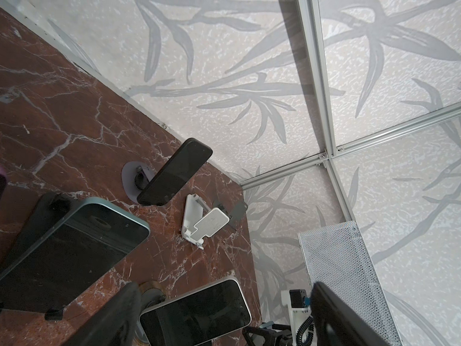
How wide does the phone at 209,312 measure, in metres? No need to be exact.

0.07 m

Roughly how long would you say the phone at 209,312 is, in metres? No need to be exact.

Roughly 0.15 m at its longest.

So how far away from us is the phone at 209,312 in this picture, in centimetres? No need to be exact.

It's about 28 cm away.

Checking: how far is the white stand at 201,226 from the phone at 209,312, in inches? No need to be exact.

That's roughly 8 in.

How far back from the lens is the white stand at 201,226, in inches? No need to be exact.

The camera is 18 in from the white stand at 201,226.

